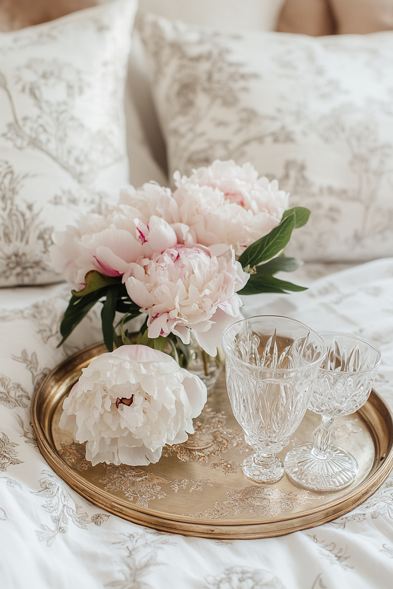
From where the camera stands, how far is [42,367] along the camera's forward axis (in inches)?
23.7

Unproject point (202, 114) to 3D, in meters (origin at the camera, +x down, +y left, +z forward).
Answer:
(-0.34, -0.01, 0.91)

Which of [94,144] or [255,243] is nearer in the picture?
[255,243]

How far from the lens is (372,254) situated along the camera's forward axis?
3.11ft

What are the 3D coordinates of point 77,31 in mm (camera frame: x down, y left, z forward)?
(-464, 210, 845)

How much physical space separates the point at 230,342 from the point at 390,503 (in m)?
0.21

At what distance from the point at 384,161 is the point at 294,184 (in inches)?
6.9

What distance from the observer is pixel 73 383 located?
62 cm

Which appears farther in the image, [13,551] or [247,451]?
[247,451]

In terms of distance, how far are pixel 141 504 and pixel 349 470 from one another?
0.70 feet

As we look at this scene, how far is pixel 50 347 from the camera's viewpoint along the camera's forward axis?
63cm

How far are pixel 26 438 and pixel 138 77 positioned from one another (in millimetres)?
877

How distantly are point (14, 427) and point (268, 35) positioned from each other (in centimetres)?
88

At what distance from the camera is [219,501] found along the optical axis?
17.7 inches

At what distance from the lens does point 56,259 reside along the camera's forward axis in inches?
21.7

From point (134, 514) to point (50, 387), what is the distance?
23 cm

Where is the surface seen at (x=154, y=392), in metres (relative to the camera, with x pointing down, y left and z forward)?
(0.09, 0.04, 0.42)

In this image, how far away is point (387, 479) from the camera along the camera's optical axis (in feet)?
1.57

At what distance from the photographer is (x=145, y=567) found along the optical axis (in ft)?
1.19

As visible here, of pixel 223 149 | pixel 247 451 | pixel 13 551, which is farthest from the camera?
pixel 223 149

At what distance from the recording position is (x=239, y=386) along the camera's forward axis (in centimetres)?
46

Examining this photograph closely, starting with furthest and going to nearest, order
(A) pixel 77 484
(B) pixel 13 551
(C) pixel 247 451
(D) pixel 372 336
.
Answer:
(D) pixel 372 336, (C) pixel 247 451, (A) pixel 77 484, (B) pixel 13 551
